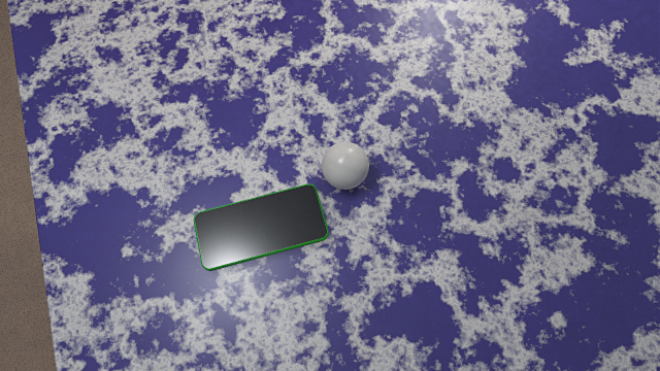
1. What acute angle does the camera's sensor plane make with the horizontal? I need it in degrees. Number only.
21
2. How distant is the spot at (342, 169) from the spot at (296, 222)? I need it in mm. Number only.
84
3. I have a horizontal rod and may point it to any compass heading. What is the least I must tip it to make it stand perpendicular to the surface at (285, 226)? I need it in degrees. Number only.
90
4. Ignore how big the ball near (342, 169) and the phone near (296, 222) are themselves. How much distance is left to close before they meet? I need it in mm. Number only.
17
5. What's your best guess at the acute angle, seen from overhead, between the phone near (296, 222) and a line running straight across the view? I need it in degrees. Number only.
16
